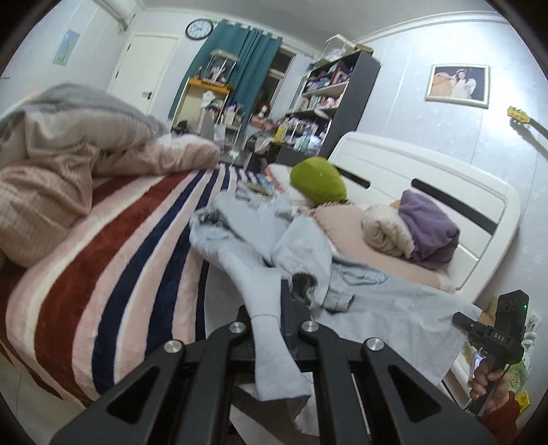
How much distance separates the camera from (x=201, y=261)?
39.5 centimetres

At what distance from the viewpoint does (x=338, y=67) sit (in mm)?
1699

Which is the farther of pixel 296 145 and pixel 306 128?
pixel 306 128

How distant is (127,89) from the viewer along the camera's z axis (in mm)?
2107

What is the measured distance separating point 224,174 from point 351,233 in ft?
2.596

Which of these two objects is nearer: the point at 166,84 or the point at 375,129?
the point at 375,129

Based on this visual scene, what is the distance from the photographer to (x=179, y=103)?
7.811 ft

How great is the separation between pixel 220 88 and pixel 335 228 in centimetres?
267.1

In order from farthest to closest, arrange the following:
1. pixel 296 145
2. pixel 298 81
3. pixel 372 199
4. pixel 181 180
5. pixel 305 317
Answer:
pixel 298 81 > pixel 296 145 > pixel 372 199 > pixel 181 180 > pixel 305 317

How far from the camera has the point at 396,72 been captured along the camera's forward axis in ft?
3.942

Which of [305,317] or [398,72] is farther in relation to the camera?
[398,72]

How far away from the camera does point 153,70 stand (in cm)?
208.8

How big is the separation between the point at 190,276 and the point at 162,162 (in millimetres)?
615

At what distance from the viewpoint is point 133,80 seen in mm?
2063

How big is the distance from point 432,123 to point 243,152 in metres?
2.520

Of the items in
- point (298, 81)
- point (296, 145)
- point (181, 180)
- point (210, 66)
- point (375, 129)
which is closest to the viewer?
point (181, 180)

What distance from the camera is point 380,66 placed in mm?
1388

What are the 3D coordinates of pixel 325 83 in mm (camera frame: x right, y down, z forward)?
(587, -1669, 1884)

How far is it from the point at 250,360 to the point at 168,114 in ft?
11.239

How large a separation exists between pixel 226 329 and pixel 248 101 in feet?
10.666

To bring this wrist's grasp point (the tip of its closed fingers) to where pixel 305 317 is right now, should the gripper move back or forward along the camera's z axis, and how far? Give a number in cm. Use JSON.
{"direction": "back", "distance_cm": 3.9}

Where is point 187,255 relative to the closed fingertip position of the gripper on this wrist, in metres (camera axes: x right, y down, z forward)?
(-0.172, 0.016, 0.265)

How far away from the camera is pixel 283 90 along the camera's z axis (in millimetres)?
2809

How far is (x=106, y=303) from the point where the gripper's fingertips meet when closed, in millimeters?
268

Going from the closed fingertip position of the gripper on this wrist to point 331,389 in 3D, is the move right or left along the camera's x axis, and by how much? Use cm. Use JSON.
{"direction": "right", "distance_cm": 1.8}

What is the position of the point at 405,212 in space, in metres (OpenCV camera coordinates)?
(0.507, -0.069, 0.685)

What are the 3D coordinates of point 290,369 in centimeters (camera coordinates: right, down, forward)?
(0.6, 5.0, 6.3)
